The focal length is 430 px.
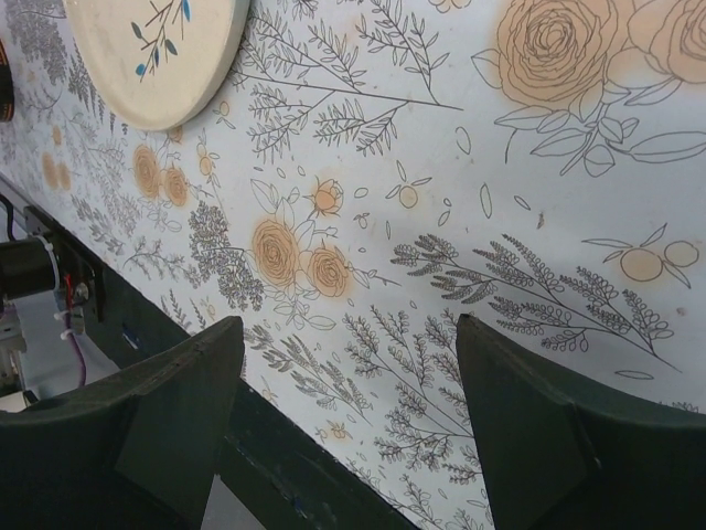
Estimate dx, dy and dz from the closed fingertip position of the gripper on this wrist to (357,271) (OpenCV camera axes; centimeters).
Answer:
(0.4, -1.9, 6.5)

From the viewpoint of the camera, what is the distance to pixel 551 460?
78 millimetres

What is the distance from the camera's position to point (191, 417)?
102 mm

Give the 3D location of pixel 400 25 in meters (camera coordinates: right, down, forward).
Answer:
(0.019, -0.096, 0.169)

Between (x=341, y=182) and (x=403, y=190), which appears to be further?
(x=341, y=182)

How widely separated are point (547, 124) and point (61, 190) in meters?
0.481

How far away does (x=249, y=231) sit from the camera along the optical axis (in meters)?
0.262

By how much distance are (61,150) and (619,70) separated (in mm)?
474

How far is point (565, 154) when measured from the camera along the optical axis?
14.4cm

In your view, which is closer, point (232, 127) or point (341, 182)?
point (341, 182)

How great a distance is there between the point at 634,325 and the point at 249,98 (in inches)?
8.16

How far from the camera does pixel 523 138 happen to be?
151 mm

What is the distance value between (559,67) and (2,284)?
0.523 m

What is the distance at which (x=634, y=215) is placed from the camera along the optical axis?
135 mm

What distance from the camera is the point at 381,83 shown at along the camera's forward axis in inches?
7.13

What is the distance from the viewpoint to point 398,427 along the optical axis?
223 millimetres

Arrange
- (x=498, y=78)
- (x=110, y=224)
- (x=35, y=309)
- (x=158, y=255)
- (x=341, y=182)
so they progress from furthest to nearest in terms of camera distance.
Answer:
(x=35, y=309)
(x=110, y=224)
(x=158, y=255)
(x=341, y=182)
(x=498, y=78)

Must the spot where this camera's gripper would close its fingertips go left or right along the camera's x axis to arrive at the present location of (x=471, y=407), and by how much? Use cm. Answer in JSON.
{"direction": "right", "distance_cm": 3.7}

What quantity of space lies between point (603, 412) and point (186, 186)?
11.17 inches

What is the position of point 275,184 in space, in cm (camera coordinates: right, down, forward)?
(-4.3, -4.7, 23.8)

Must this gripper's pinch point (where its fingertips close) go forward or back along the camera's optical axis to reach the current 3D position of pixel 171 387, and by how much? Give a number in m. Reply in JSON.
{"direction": "back", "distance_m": 0.058}

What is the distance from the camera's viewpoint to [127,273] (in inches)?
15.41

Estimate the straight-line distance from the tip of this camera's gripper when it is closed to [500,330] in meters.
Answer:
0.066

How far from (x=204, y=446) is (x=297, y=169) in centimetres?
14.9

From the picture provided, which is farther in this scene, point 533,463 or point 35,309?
point 35,309

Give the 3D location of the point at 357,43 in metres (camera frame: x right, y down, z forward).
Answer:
(0.002, -0.096, 0.183)

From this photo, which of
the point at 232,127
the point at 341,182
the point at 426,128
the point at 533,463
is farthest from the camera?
the point at 232,127
